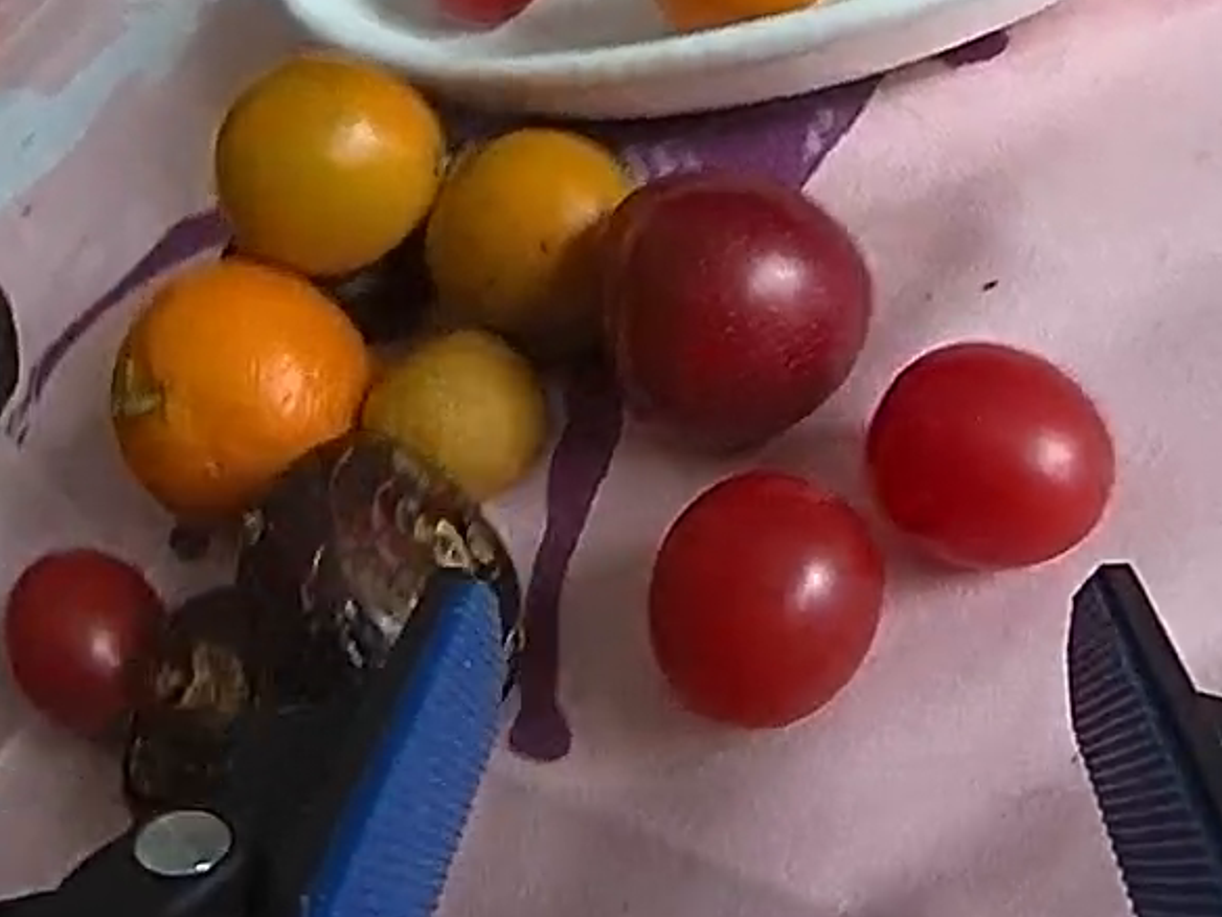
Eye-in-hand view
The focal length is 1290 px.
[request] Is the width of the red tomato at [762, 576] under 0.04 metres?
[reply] Yes
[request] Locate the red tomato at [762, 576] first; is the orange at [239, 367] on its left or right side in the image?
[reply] Left
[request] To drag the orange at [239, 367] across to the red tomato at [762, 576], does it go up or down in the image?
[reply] Down
